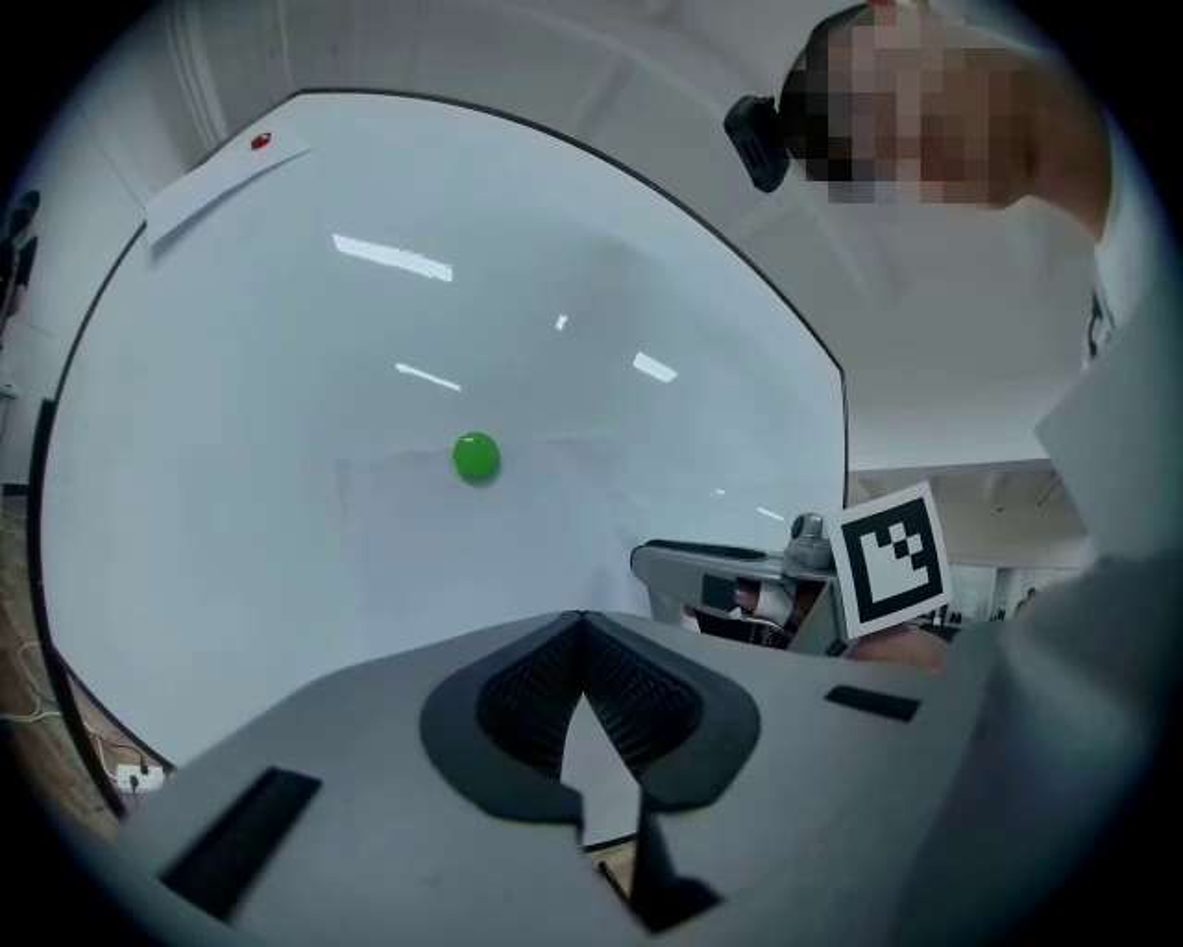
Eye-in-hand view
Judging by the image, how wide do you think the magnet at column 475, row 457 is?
roughly 1.3 inches

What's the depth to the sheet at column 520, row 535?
roughly 7.5 inches

